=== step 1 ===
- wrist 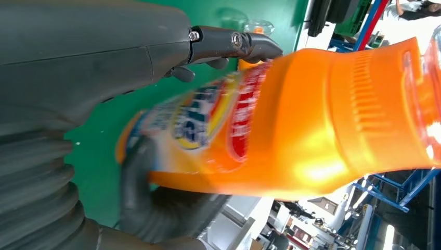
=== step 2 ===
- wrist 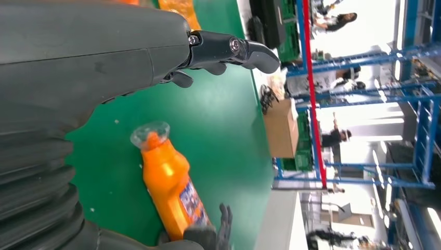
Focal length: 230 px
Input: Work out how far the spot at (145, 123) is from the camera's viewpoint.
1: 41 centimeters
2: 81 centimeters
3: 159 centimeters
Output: 1
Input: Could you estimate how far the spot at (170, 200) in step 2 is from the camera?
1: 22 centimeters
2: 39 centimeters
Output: 2
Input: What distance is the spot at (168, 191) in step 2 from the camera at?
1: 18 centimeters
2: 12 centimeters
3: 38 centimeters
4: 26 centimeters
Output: 3
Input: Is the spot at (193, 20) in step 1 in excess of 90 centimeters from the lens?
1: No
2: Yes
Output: 1
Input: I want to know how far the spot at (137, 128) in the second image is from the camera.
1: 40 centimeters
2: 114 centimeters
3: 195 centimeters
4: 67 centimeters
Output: 1
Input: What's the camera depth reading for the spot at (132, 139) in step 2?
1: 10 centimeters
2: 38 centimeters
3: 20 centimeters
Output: 2
